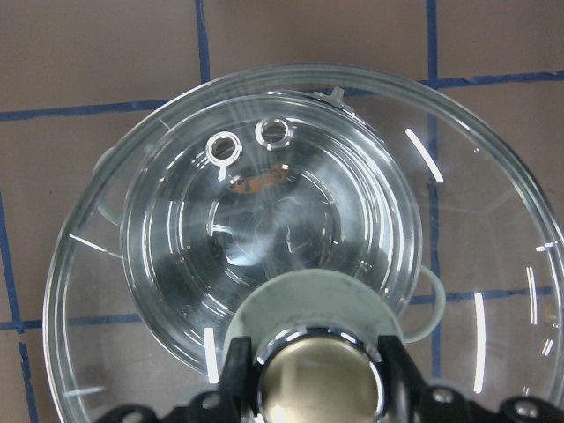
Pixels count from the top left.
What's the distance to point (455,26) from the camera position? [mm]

428 millimetres

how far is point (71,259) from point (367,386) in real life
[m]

0.149 metres

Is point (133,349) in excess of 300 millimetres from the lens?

yes

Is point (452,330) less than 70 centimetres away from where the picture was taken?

yes

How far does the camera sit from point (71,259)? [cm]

19.7 centimetres

